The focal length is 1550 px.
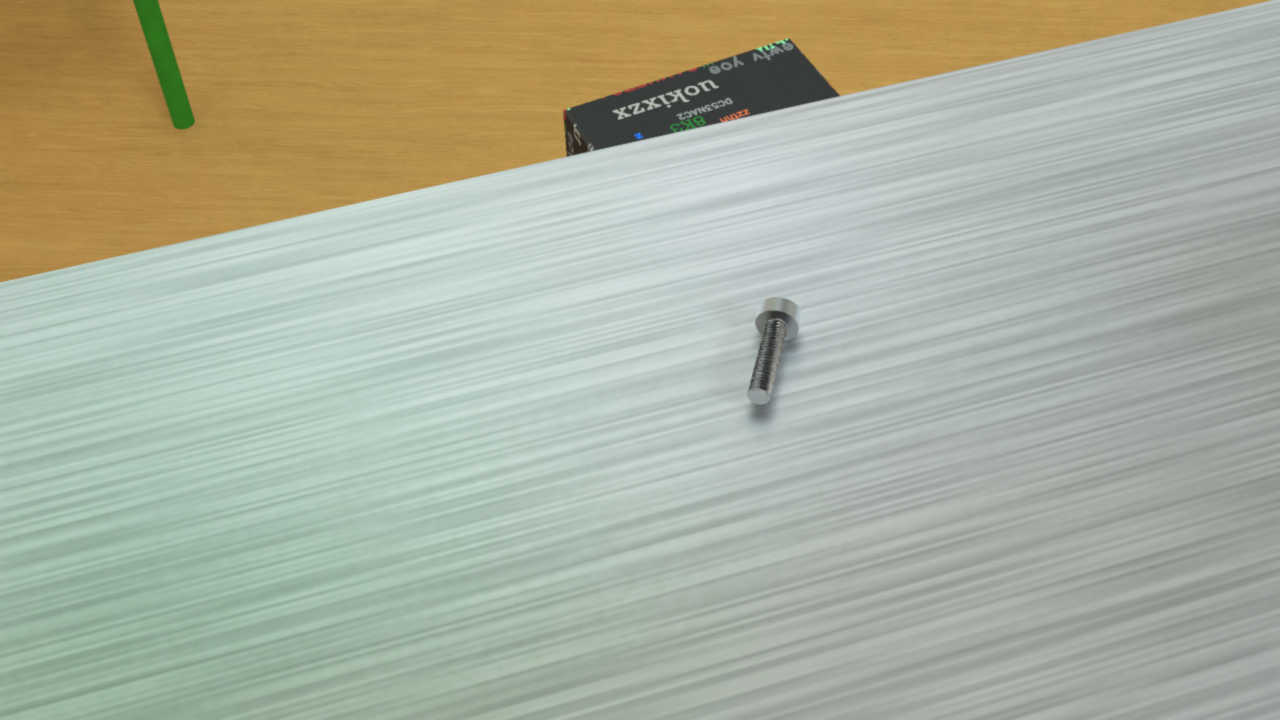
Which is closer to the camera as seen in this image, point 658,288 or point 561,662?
point 561,662

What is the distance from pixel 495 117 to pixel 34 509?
1.791 metres

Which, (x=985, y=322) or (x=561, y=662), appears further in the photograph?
(x=985, y=322)

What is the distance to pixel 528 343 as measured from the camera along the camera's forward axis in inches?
10.63

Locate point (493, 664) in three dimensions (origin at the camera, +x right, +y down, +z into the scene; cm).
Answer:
(-2.2, 4.5, 22.8)

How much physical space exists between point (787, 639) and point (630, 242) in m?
0.088

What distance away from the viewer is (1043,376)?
0.860 feet

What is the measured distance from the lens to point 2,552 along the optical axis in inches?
9.59

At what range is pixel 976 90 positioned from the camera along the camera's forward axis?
0.312 m

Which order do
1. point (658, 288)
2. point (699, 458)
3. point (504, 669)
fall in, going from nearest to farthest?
point (504, 669) → point (699, 458) → point (658, 288)

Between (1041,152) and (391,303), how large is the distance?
12.7 centimetres

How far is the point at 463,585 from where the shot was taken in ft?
0.779

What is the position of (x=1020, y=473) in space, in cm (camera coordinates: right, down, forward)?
(6.1, 1.8, 24.9)

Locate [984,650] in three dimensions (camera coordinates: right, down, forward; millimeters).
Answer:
(51, 43, 228)

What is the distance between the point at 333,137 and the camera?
1987 millimetres

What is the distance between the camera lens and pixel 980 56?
2.065m

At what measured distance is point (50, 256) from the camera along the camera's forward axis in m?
1.856

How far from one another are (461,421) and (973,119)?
0.398ft

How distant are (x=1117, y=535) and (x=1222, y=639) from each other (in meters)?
0.022

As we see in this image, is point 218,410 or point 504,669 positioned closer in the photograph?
point 504,669

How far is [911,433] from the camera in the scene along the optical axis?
0.836 ft

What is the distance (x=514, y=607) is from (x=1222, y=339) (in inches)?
5.12

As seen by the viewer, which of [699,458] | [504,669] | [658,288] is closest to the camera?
[504,669]
